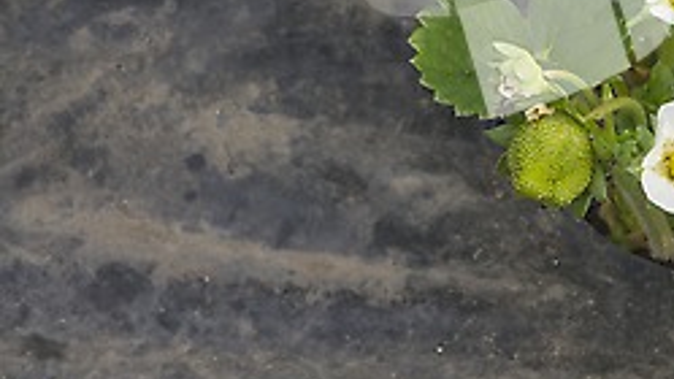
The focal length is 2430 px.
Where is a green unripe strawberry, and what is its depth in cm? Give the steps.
Pixel: (550, 161)
Opposite edges: (548, 204), (556, 115)
Size in the image = √((556 − 548)² + (204 − 115)²) = 89 px
Actual size ≈ 2.1 cm
Distance = focal length × actual size / size in the image = 2430 × 2.1 / 89 = 57.3 cm
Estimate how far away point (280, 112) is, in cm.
73.4
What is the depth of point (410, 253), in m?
0.71
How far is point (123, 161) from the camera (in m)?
0.73
